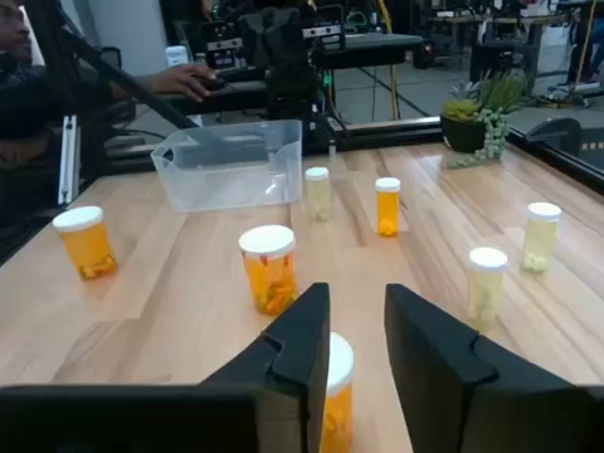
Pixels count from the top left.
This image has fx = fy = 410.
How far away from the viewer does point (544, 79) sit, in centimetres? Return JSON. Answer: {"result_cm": 447.0}
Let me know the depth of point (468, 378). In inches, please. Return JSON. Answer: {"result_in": 2.3}
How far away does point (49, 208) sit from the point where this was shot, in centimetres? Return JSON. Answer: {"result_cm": 64.0}
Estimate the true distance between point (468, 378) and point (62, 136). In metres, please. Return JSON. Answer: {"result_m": 0.830}
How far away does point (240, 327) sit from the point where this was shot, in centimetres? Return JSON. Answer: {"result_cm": 34.2}
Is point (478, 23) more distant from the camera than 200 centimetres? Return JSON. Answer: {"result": true}
